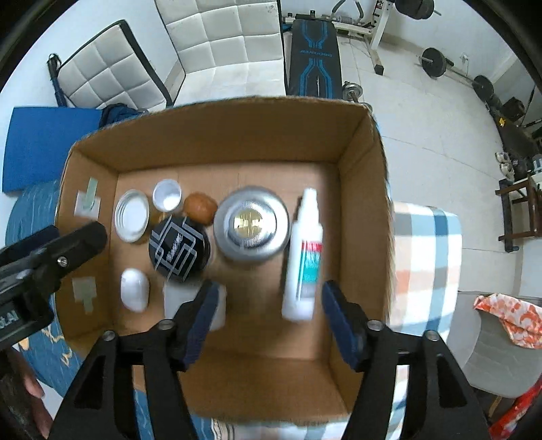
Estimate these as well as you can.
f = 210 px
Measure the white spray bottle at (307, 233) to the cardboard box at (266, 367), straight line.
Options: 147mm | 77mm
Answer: 147mm
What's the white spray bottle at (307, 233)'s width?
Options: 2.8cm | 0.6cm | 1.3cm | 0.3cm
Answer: 2.8cm
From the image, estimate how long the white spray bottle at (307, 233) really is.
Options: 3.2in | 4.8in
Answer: 4.8in
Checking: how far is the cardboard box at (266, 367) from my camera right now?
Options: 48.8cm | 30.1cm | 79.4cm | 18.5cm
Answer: 18.5cm
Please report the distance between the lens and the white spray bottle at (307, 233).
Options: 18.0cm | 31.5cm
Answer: 18.0cm
